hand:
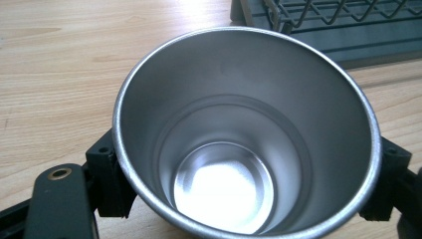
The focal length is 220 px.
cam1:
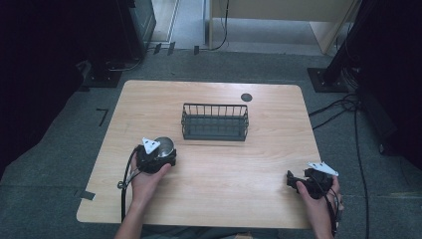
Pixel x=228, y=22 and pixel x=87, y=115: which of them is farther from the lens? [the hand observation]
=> Looks like pixel x=228, y=22.
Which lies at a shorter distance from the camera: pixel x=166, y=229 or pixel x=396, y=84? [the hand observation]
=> Pixel x=166, y=229 is closer to the camera.
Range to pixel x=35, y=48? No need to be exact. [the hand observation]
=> 206 mm.
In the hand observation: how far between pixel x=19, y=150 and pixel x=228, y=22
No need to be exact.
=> Close to 220 mm.
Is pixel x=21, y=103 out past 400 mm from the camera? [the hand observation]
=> no
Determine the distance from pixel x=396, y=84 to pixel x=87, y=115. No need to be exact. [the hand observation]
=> Just about 269 mm.
